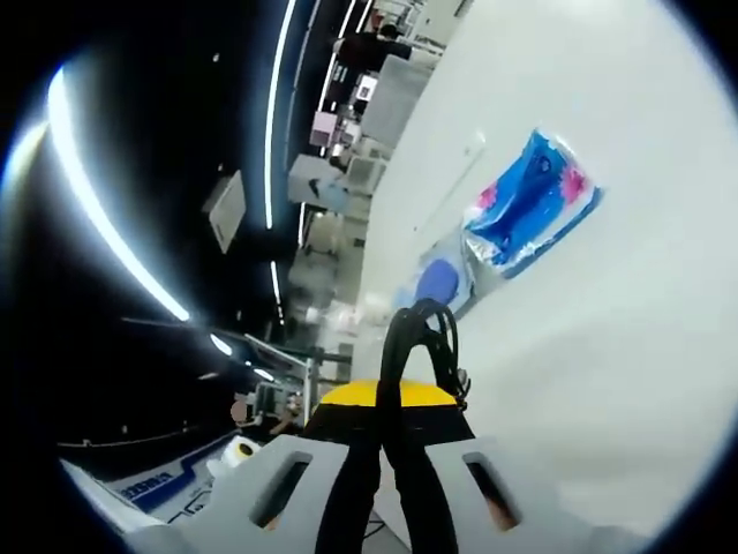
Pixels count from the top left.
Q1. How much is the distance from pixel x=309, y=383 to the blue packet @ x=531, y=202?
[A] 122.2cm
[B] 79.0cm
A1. B

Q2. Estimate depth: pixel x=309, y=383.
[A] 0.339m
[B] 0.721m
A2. B

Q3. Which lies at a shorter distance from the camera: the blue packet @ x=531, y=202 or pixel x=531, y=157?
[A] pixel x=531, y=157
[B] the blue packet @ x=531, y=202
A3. A

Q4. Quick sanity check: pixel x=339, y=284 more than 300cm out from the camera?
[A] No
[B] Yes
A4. B

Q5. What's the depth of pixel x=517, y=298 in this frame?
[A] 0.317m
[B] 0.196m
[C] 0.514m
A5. B

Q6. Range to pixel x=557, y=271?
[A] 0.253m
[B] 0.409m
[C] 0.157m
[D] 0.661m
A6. C

